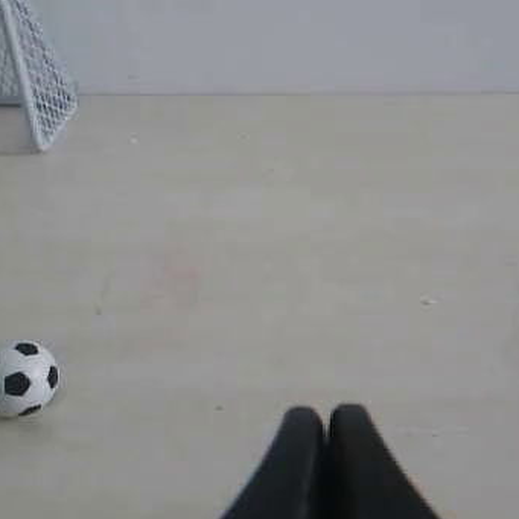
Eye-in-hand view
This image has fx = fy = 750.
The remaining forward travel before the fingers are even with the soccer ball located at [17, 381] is twenty centimetres.
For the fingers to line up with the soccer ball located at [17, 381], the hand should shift fourteen centimetres left.
